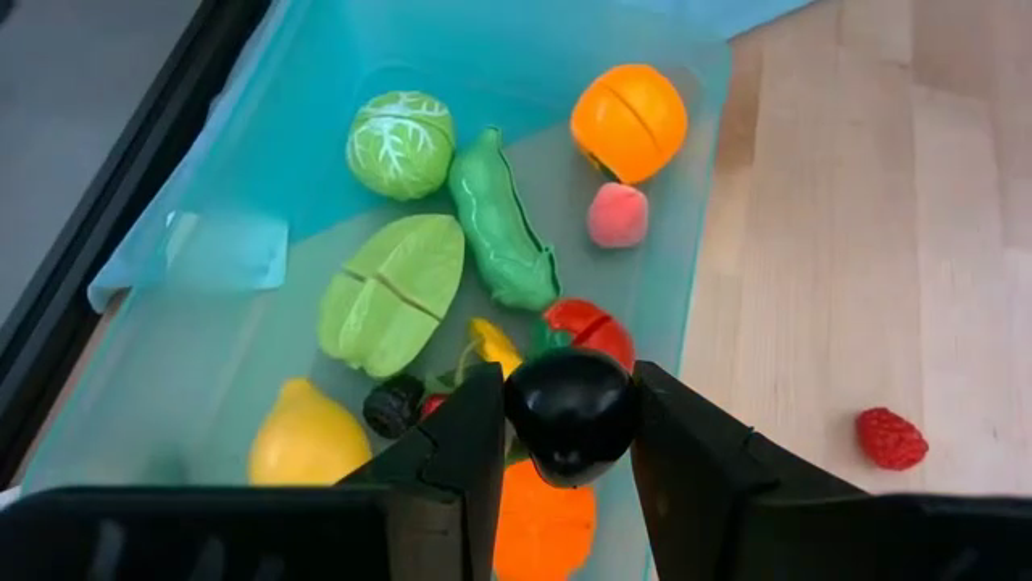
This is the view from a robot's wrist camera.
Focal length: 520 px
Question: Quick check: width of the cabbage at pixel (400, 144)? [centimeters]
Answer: 4.6 cm.

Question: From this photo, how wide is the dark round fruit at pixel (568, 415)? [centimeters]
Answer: 2.3 cm.

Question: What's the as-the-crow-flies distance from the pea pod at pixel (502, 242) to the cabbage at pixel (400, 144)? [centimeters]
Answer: 6.1 cm.

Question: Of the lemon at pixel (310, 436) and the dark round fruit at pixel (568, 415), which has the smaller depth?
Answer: The dark round fruit.

